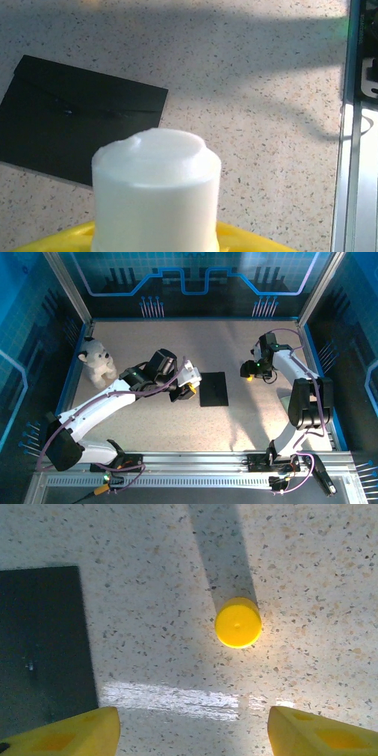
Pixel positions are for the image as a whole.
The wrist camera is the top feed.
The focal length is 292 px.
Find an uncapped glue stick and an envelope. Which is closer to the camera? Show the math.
Uncapped glue stick: at (156, 203), depth ~ 4.9 cm
Envelope: at (70, 128), depth ~ 31.2 cm
Compare the depths: 4.9 < 31.2
Closer to the camera: uncapped glue stick
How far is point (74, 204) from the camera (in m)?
0.29
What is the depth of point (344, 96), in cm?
33.3
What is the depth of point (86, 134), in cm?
31.0
